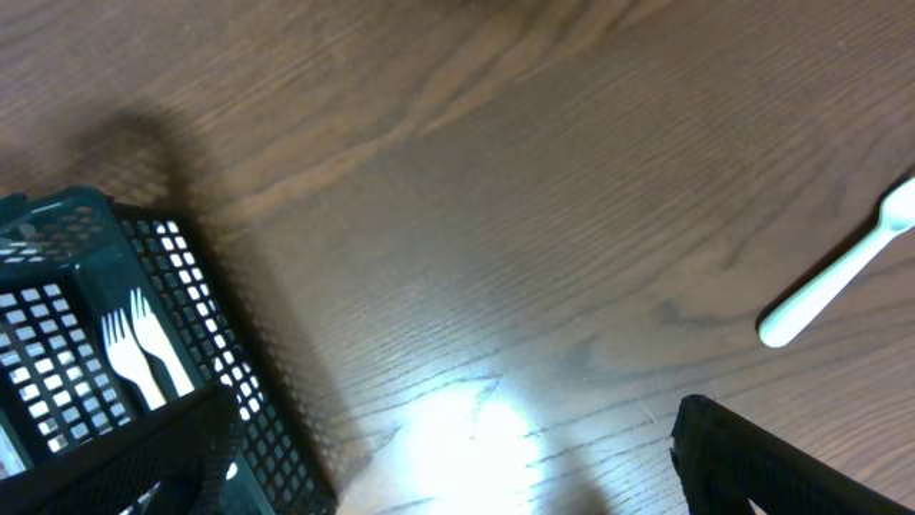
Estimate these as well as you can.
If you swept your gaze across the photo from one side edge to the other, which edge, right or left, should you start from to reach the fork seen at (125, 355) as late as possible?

right

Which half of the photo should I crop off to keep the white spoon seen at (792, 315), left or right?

left

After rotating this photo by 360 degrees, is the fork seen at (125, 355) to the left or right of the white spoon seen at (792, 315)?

left

